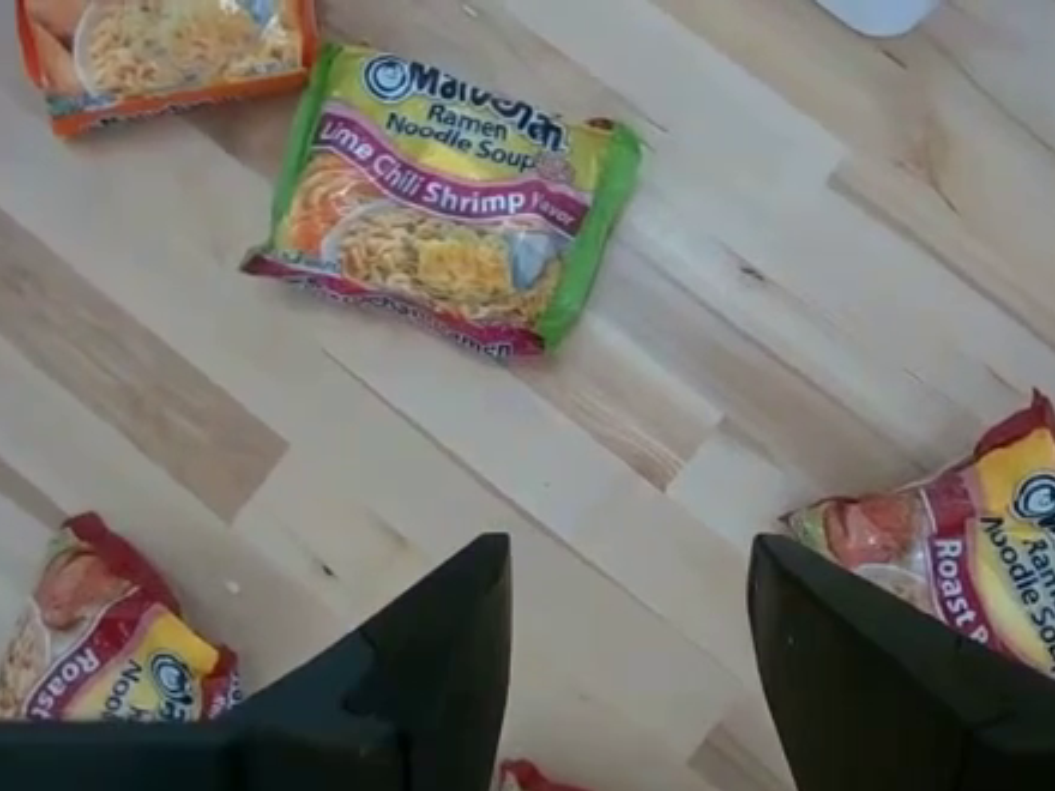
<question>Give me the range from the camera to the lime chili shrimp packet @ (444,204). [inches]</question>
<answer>12.8 inches</answer>
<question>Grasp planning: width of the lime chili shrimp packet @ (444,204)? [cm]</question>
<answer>10.4 centimeters</answer>
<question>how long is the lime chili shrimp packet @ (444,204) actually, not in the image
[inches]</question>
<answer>5.7 inches</answer>
